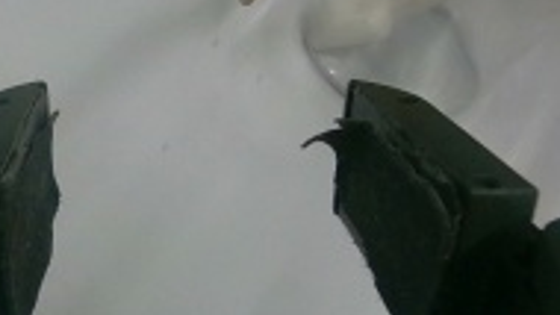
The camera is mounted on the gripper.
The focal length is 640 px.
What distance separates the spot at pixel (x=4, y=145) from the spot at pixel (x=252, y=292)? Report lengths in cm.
14.0 centimeters
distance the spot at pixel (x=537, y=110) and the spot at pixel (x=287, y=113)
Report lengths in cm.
11.0 centimeters
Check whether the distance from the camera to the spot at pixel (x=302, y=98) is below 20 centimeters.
No
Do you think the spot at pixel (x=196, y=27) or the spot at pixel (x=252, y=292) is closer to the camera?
The spot at pixel (x=252, y=292)
